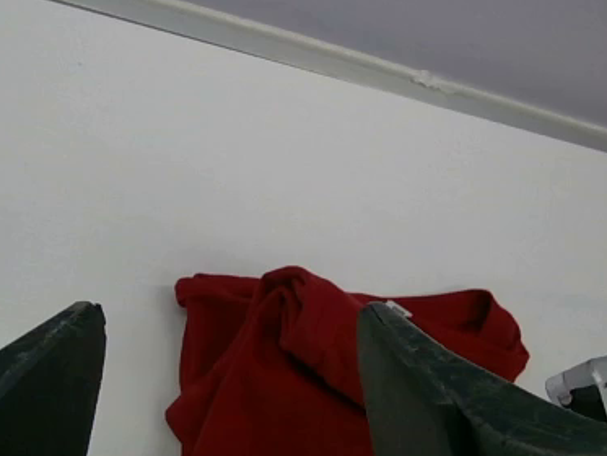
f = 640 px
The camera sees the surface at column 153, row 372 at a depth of 39.7 centimeters.
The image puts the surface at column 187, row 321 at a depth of 40.6 centimeters.
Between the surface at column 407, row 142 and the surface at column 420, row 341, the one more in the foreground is the surface at column 420, row 341.
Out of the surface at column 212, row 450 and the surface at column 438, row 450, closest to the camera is the surface at column 438, row 450.
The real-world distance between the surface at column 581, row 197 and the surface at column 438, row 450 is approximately 57.3 centimeters.
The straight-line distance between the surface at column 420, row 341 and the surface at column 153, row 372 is 31.4 centimeters.
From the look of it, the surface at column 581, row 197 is 60.4 centimeters from the camera.
